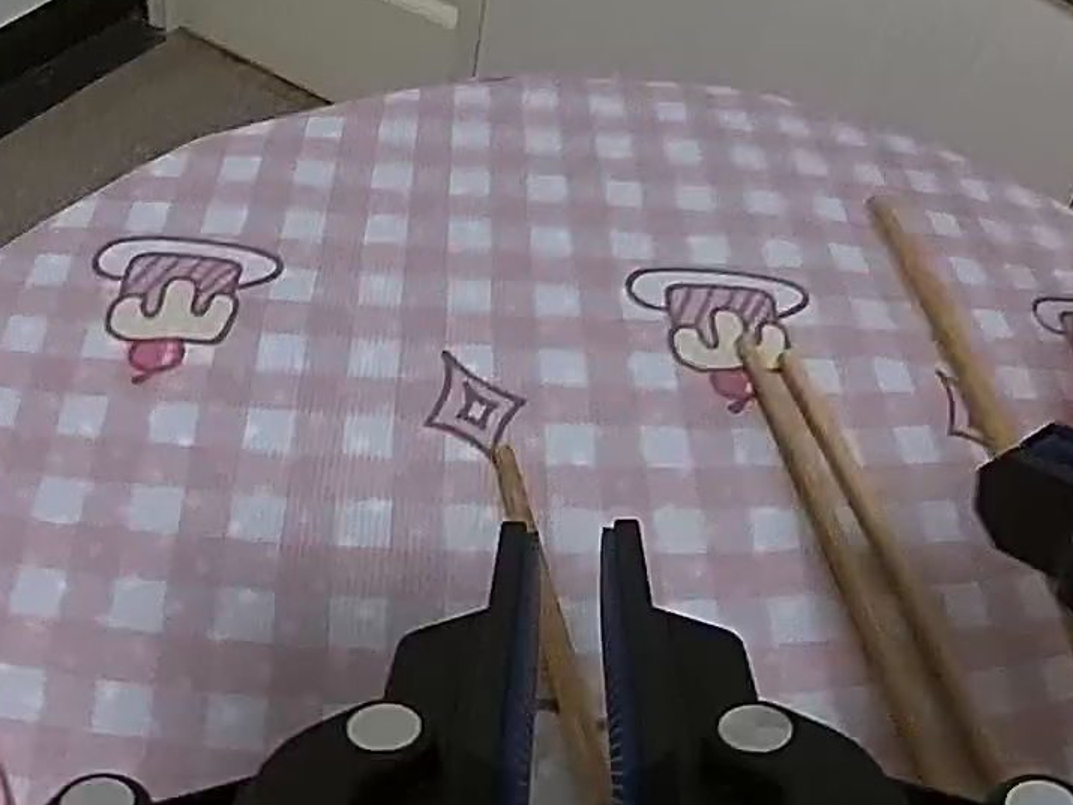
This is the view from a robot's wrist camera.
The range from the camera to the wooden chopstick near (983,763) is 17.6 cm.
